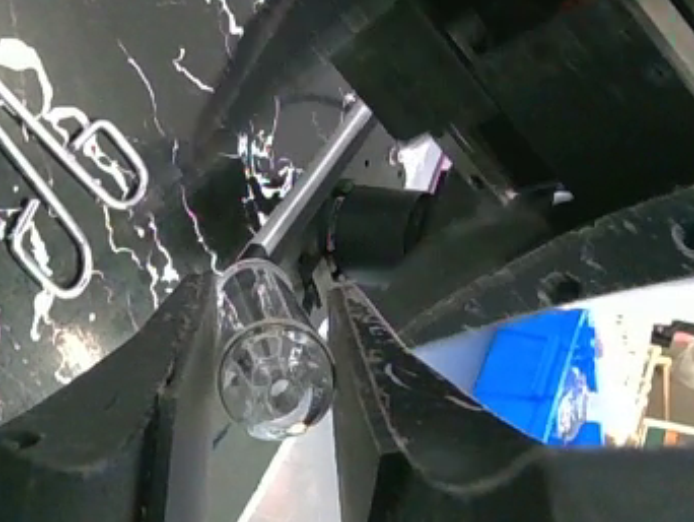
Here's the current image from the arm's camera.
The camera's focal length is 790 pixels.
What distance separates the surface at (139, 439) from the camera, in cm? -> Depth: 7.4 centimeters.
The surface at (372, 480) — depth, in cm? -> Looks like 7.2 centimeters.
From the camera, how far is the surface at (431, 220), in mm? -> 484 millimeters.
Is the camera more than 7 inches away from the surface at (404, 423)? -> No.
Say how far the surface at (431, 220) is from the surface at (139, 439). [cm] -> Approximately 41.8 centimeters.
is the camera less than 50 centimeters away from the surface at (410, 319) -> Yes.
